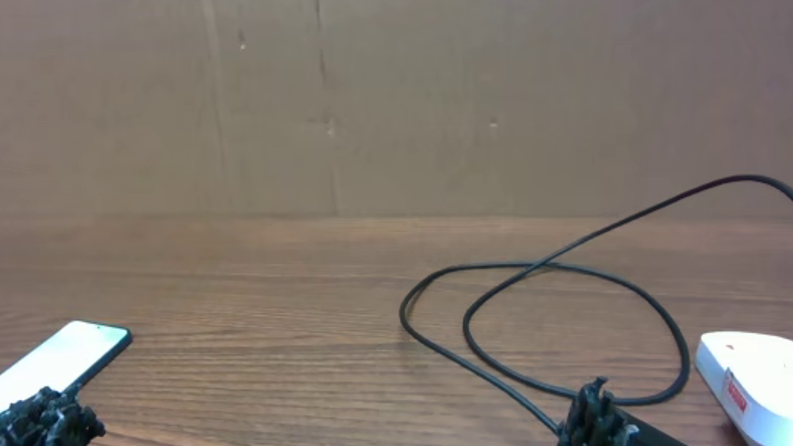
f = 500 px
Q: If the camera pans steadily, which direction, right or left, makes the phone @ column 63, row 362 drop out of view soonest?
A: right
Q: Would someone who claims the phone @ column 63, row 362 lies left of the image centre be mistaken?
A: no
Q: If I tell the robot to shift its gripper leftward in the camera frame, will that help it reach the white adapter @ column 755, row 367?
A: no
